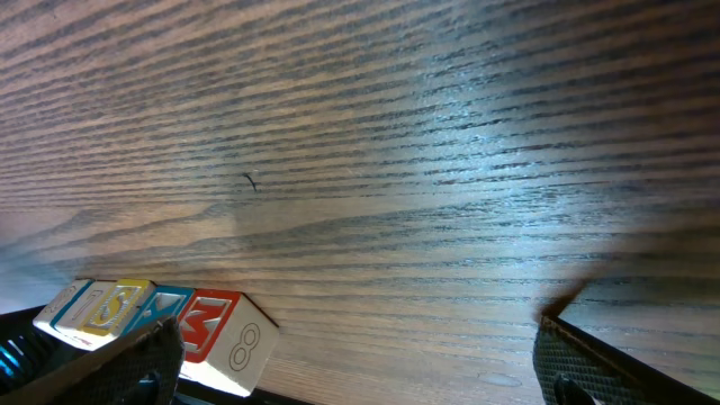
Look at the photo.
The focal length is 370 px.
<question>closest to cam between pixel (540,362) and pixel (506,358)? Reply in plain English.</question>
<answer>Of the two, pixel (540,362) and pixel (506,358), the one nearest the camera is pixel (540,362).</answer>
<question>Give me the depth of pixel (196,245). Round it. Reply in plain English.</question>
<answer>The distance between the lens and pixel (196,245) is 5 in.</answer>
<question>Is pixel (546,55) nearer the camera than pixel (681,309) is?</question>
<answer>yep</answer>
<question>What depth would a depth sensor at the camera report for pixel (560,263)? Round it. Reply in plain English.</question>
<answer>The depth of pixel (560,263) is 3 in.</answer>
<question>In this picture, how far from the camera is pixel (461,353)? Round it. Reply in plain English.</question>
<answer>The camera is separated from pixel (461,353) by 5 in.</answer>
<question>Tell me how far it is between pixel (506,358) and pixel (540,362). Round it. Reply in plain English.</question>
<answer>The segment joining pixel (506,358) and pixel (540,362) has a length of 1 in.</answer>
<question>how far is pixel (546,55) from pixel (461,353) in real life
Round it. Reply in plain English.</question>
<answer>The distance of pixel (461,353) from pixel (546,55) is about 4 in.</answer>
